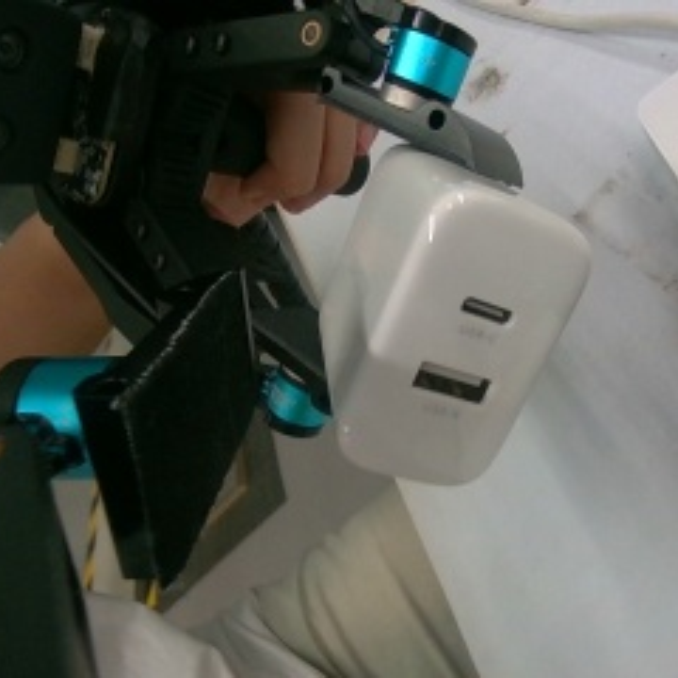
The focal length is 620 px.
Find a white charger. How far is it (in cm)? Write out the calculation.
Position in the image: (459, 281)
Edges: (381, 471), (495, 185)
Span in the image = sqrt((495 - 381)^2 + (471 - 185)^2) = 308 px
Physical span: about 4.9 cm
Distance from the camera = focal length * physical span / span in the image = 620 * 4.9 / 308 = 9.9 cm
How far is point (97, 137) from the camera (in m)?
0.153
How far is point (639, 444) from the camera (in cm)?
21.3
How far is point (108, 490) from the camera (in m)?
0.074
